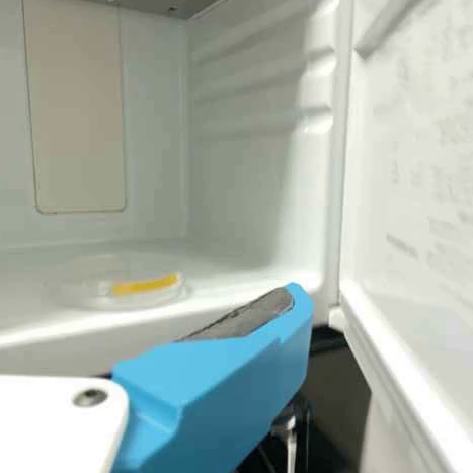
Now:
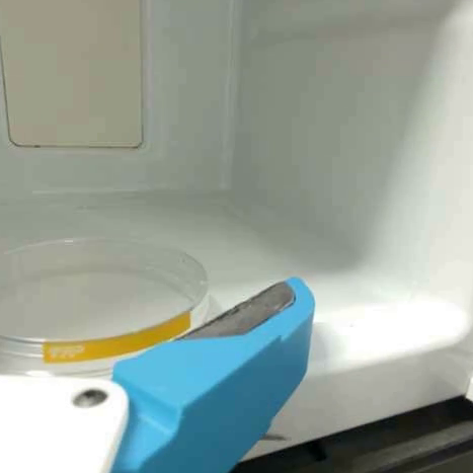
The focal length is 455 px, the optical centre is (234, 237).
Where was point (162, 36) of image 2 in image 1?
[138, 137]
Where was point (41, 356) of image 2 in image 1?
[107, 291]
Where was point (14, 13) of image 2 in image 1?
[43, 127]
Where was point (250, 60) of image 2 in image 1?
[197, 149]
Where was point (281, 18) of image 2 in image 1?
[214, 125]
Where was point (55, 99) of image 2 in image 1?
[67, 180]
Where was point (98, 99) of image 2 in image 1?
[96, 178]
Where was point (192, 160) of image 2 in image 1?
[161, 217]
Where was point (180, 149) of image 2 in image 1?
[152, 209]
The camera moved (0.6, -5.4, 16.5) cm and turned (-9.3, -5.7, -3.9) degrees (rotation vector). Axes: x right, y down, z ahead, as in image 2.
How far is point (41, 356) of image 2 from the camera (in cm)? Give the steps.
Same point in image 1: (107, 291)
Lens distortion: small
With the camera's turn undone = (107, 291) rotated by (9.3, 5.7, 3.9) degrees = (154, 209)
Disparity in y = 209 - 356 = -147 px
Pixels from centre = 209 - 237 = -28 px
Depth = (focal length * move down - pixels from centre * move ahead) / disparity = (455 * (-5.4) - (-28) * 16.5) / (-147) = (-2457 - (-462)) / (-147) = -1995 / (-147) = 13.6 cm
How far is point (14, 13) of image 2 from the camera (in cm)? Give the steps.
Same point in image 1: (43, 127)
Lens distortion: small
With the camera's turn undone = (43, 127) rotated by (9.3, 5.7, 3.9) degrees = (96, 39)
Disparity in x = 96 - 14 = 82 px
Pixels from centre = 96 - 234 = -138 px
Depth = (focal length * move right - pixels from centre * move ahead) / disparity = (455 * 0.6 - (-138) * 16.5) / 82 = (273 - (-2277)) / 82 = 2550 / 82 = 31.1 cm
